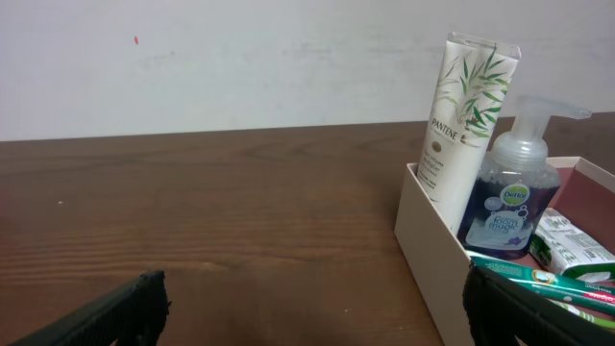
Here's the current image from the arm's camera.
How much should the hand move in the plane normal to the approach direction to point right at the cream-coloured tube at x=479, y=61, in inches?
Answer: right 4.8, then up 1.8
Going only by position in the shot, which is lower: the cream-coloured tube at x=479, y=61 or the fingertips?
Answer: the fingertips
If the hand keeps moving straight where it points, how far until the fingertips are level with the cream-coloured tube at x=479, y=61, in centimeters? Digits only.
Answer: 16.2
